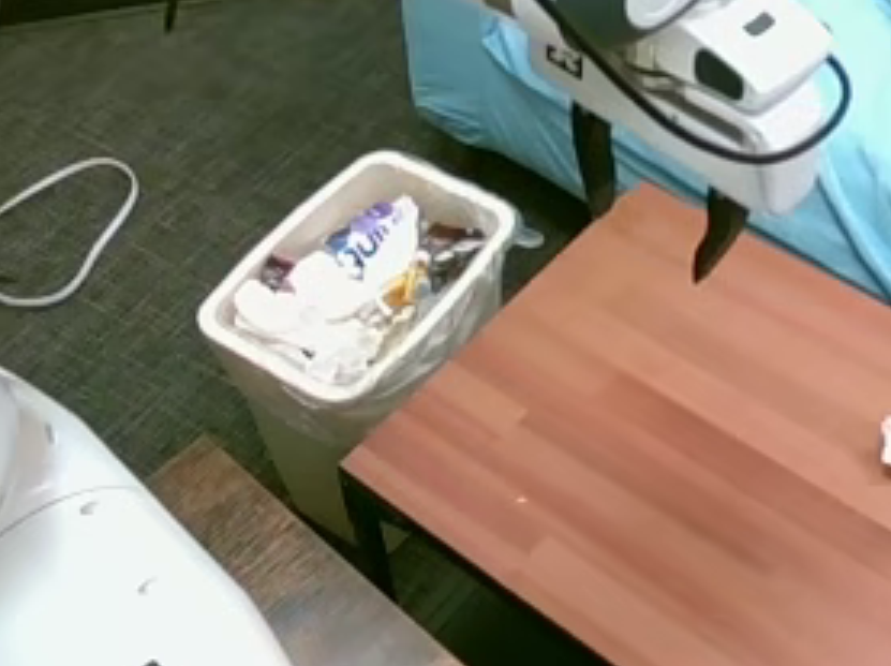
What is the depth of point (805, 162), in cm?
70.3
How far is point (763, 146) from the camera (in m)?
0.680
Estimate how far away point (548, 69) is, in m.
0.796
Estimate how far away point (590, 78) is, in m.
0.770
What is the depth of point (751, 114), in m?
0.671
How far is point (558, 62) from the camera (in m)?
0.785
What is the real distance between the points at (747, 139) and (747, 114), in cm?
2.6
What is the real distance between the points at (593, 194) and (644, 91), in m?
0.124
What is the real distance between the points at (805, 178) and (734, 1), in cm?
11.1
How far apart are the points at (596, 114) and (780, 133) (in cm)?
15.5
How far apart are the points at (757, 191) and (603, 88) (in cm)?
11.9
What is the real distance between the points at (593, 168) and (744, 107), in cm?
17.7
